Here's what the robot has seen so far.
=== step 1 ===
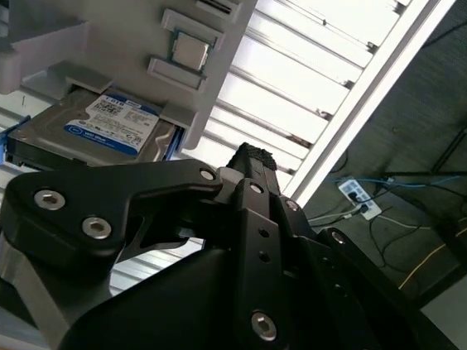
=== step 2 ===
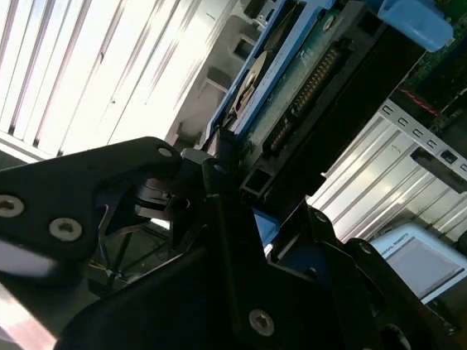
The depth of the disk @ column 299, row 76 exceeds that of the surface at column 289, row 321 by 2in.
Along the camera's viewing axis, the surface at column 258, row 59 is 7in out.
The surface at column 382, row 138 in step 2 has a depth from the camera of 21in.
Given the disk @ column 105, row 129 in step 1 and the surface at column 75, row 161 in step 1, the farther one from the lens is the disk @ column 105, row 129 in step 1.
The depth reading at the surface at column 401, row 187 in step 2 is 23in.
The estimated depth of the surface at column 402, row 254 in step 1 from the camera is 62in.
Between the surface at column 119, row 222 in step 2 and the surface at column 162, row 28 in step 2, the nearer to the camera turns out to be the surface at column 119, row 222 in step 2.
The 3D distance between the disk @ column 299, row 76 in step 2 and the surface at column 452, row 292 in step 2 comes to 93in.
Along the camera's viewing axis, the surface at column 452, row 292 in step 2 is 77in out.
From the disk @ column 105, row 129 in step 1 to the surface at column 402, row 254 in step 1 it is 65in.
